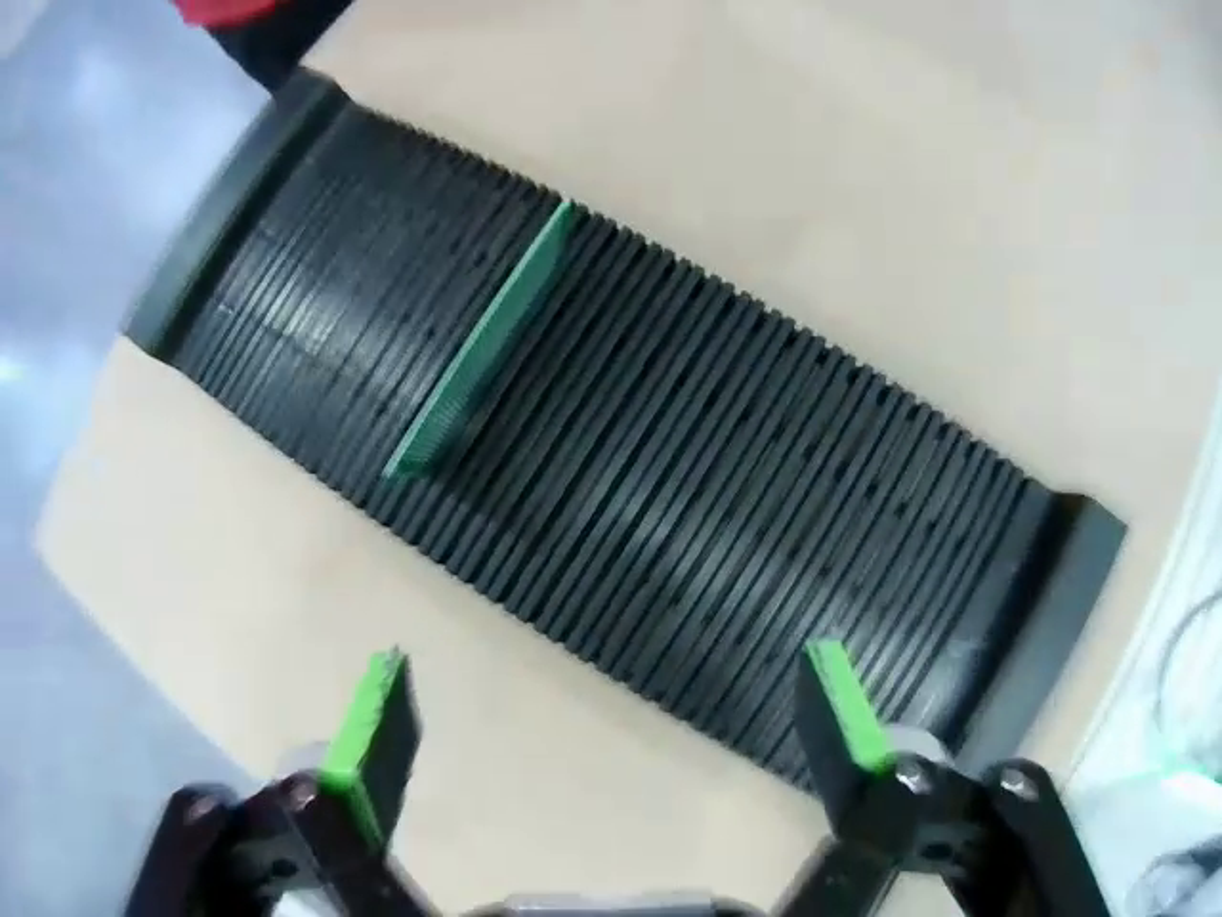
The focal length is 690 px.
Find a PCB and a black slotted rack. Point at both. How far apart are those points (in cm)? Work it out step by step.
PCB: pixel (480, 350), depth ≈ 28.5 cm
Black slotted rack: pixel (652, 497), depth ≈ 29.1 cm
Difference in the image plane ≈ 9.5 cm
Depth difference = 29.1 - 28.5 = 0.6 cm
Distance = sqrt(difference in the image plane^2 + depth difference^2) = sqrt(9.5^2 + 0.6^2) = 9.5 cm
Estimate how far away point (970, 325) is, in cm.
30.0
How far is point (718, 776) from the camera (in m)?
0.28
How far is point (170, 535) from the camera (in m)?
0.34
